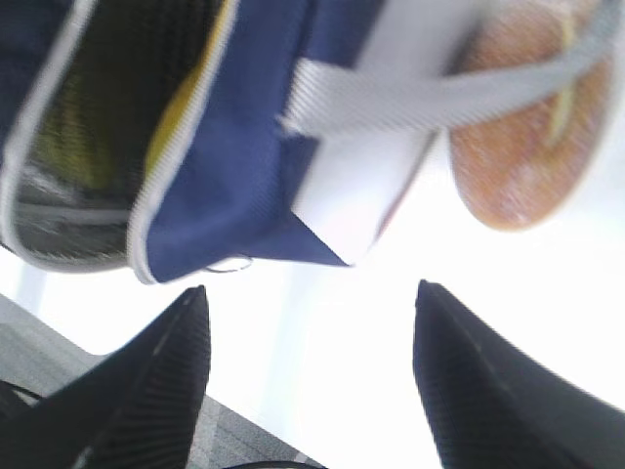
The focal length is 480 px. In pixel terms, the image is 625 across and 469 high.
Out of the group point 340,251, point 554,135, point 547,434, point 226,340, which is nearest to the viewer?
point 547,434

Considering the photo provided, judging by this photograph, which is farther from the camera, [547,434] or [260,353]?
[260,353]

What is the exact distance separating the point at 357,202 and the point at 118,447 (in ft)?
0.591

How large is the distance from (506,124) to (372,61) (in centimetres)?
6.5

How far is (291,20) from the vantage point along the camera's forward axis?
15.5 centimetres

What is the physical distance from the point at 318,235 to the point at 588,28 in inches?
5.50

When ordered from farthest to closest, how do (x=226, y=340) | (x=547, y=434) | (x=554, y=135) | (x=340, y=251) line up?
(x=226, y=340)
(x=340, y=251)
(x=554, y=135)
(x=547, y=434)

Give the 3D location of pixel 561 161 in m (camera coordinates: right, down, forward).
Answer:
(0.096, -0.021, 0.188)

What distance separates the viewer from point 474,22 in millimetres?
211

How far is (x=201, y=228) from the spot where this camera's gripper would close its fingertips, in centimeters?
7.9

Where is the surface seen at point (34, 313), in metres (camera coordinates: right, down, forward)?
(-0.298, 0.103, 0.514)

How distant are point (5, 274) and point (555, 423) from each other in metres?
0.626

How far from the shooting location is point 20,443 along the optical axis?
2.39 inches

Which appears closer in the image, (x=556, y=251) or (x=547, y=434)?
(x=547, y=434)

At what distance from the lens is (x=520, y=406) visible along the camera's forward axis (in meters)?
0.069

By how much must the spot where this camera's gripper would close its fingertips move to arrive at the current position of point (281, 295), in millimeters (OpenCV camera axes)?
(-22, 29, 211)

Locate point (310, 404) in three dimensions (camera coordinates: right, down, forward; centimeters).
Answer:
(-0.3, 12.2, 31.3)

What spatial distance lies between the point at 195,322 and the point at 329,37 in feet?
0.336

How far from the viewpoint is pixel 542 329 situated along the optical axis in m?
0.238

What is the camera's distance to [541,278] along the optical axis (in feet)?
0.787

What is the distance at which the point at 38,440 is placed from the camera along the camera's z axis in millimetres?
61

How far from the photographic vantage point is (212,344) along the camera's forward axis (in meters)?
0.366

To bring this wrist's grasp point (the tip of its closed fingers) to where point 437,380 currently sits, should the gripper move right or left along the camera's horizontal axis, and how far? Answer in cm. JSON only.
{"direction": "right", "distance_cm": 2.7}

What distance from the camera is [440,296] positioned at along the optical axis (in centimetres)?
10.8

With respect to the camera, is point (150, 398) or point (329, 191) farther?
point (329, 191)

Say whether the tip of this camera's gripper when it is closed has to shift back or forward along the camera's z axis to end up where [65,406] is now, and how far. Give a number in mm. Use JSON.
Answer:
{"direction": "back", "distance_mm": 51}

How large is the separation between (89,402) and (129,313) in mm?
381
